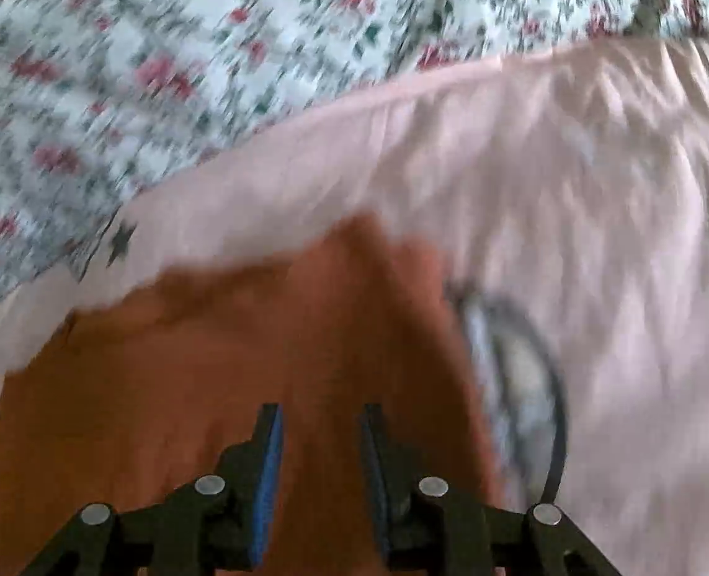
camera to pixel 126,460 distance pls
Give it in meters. Depth: 0.208 m.
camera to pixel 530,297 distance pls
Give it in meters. Depth: 0.159 m.
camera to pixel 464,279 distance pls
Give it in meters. Depth: 0.174 m.
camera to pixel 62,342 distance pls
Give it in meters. Depth: 0.270 m.
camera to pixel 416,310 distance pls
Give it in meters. Depth: 0.161 m.
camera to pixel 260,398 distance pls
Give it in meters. Depth: 0.195 m.
